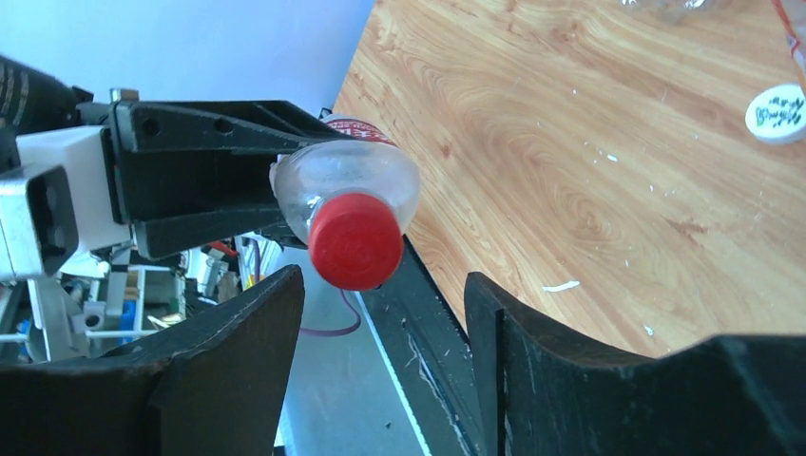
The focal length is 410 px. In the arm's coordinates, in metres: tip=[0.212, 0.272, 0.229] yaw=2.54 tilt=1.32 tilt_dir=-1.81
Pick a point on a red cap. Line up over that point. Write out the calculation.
Red cap: at (356, 237)
Where the gripper would land: (652, 298)
Error right in the picture ≈ 0.015 m (as if seen from straight overhead; perspective puts the point's pixel left of the landing spot)
Error up in the picture ≈ 0.009 m
Picture right, in the arm's axes = (cos(yaw), sin(yaw)) = (cos(2.54), sin(2.54)) = (-0.824, 0.566)
Picture up, in the arm's axes = (-sin(yaw), cos(yaw)) = (-0.566, -0.824)
Move = error right × picture right + error up × picture up = 0.015 × (-0.824, 0.566) + 0.009 × (-0.566, -0.824) = (-0.017, 0.001) m
New position = tip + move = (0.212, 0.272) + (-0.017, 0.001) = (0.195, 0.273) m
Distance to move = √((-0.017)² + 0.001²) = 0.017 m
Already lined up (within 0.02 m)? 0.017 < 0.02, so yes
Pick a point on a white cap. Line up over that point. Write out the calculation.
White cap: at (777, 109)
Where the gripper would land: (652, 298)
Error right in the picture ≈ 0.083 m
Error up in the picture ≈ 0.095 m
Picture right, in the arm's axes = (cos(yaw), sin(yaw)) = (cos(2.54), sin(2.54)) = (-0.824, 0.566)
Picture up, in the arm's axes = (-sin(yaw), cos(yaw)) = (-0.566, -0.824)
Move = error right × picture right + error up × picture up = 0.083 × (-0.824, 0.566) + 0.095 × (-0.566, -0.824) = (-0.122, -0.031) m
New position = tip + move = (0.212, 0.272) + (-0.122, -0.031) = (0.090, 0.241) m
Distance to move = √((-0.122)² + (-0.031)²) = 0.126 m
Already lined up (within 0.02 m)? 0.126 ≥ 0.02, so no
